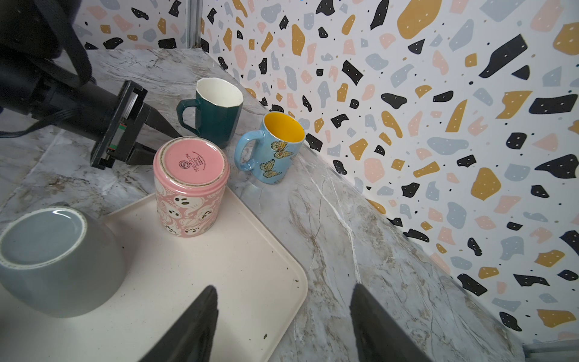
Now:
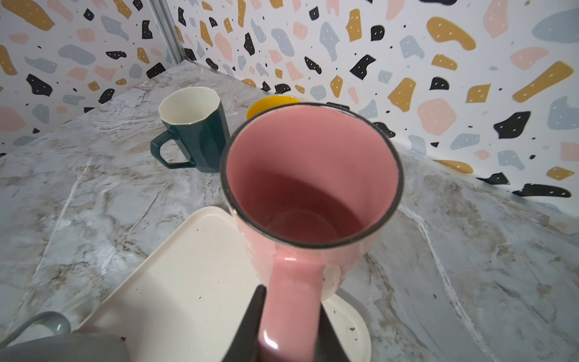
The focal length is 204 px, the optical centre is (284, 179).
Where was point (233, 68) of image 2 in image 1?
[242, 75]
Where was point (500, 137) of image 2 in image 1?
[403, 194]
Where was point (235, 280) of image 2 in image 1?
[220, 230]
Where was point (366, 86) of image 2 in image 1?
[338, 133]
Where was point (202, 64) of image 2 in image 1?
[213, 59]
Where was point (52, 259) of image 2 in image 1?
[48, 167]
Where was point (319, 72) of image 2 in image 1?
[309, 110]
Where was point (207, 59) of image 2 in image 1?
[220, 57]
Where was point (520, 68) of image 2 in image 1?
[419, 158]
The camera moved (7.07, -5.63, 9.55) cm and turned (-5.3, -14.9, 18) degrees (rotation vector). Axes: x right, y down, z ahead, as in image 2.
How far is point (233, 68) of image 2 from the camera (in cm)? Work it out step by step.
In image 1: (242, 75)
Lens distortion: small, but non-square pixels can throw off triangulation
Estimated depth: about 55.0 cm
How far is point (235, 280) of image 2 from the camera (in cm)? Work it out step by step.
In image 1: (220, 230)
Lens distortion: small, but non-square pixels can throw off triangulation
Estimated depth: about 25.5 cm
